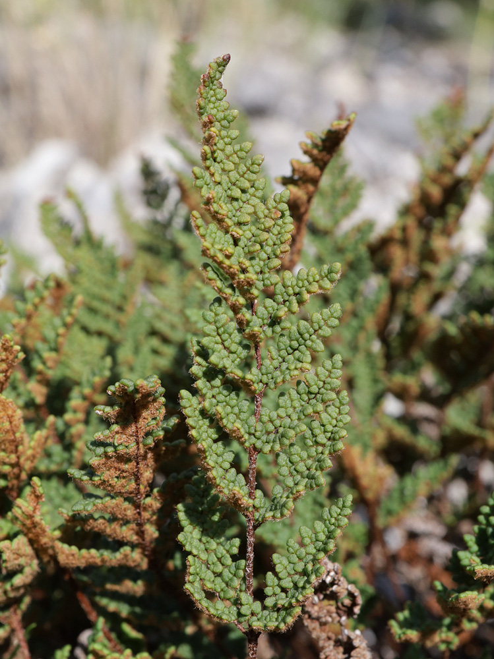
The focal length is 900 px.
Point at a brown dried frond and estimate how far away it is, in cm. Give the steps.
Pixel: (310, 180)
Edge pixels: (283, 265), (337, 119)
Apparent size = sqrt((337 - 283)^2 + (265 - 119)^2) = 156 px
Physical size ≈ 2.7 cm
Distance from the camera = focal length * physical size / apparent size = 900 * 2.7 / 156 = 15.6 cm
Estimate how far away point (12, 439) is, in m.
0.137
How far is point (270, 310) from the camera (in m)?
0.122
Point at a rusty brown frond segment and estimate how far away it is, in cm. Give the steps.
Pixel: (123, 478)
Edge pixels: (107, 564), (141, 379)
Apparent size = sqrt((141 - 107)^2 + (564 - 379)^2) = 188 px
Physical size ≈ 2.7 cm
Distance from the camera = focal length * physical size / apparent size = 900 * 2.7 / 188 = 12.9 cm
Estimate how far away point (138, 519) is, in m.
0.135
